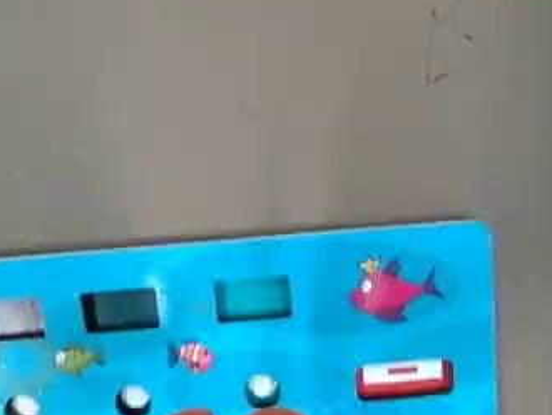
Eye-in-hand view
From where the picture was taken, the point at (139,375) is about 0.221 m away.
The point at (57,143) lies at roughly 0.217 m from the camera.
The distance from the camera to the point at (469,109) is 0.215 m.
